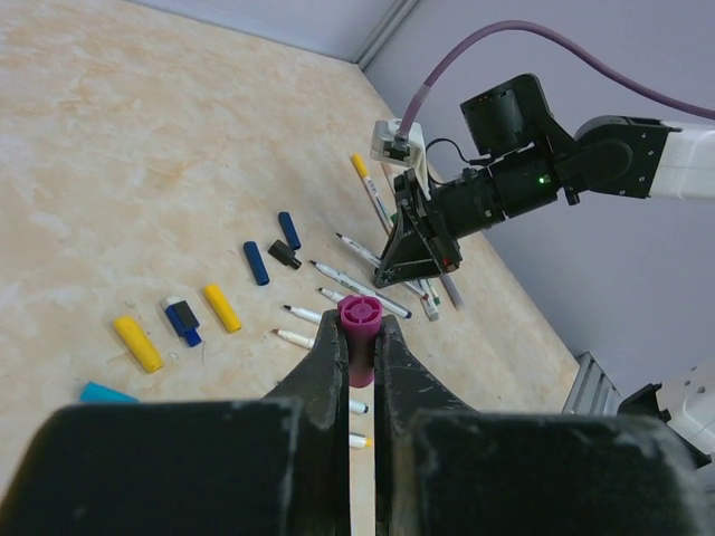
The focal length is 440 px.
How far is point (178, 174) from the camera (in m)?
0.401
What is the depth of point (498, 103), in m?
0.378
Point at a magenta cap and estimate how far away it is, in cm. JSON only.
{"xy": [361, 312], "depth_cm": 12.6}
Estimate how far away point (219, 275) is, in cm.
36.8
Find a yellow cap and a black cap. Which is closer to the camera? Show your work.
Yellow cap: pixel (127, 328), depth ~ 28.4 cm
Black cap: pixel (282, 251), depth ~ 41.6 cm
Depths: 28.4 < 41.6
Closer to the camera: yellow cap
